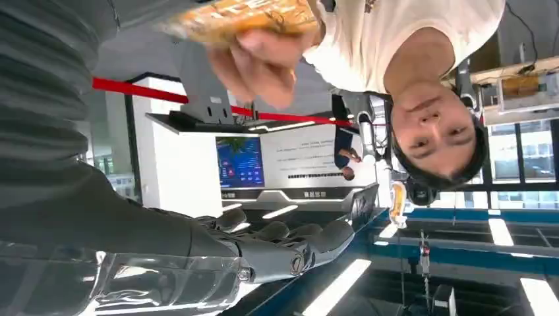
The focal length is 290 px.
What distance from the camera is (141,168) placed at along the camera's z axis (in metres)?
3.518

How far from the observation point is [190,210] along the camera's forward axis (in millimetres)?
3652

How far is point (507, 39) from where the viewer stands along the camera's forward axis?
188.4 centimetres

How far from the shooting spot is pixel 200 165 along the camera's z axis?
12.461 ft

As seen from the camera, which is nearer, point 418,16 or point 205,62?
point 418,16

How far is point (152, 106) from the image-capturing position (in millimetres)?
3483

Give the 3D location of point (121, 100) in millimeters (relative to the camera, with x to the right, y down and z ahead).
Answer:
(-2005, -762, 3580)

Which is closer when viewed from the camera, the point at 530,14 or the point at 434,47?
the point at 434,47

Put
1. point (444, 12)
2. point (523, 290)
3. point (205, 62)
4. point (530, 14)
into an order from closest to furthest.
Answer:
point (444, 12)
point (205, 62)
point (530, 14)
point (523, 290)

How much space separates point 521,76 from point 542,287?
193.9 cm

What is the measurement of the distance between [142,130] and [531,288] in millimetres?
4321

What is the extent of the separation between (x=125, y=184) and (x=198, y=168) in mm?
924

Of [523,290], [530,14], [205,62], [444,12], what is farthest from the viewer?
[523,290]

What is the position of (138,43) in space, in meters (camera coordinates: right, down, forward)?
(-1.326, -1.092, 2.639)

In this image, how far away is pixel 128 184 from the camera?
358.1 cm

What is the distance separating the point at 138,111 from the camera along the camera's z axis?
11.488 ft

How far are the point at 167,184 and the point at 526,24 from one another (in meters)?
3.555

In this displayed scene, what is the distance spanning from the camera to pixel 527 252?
10.793 ft

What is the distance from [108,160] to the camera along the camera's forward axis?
12.186 ft

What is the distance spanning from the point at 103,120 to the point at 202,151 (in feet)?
4.381

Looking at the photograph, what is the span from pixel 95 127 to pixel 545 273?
5.712m

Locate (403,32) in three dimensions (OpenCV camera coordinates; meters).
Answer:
(0.274, -0.285, 0.628)
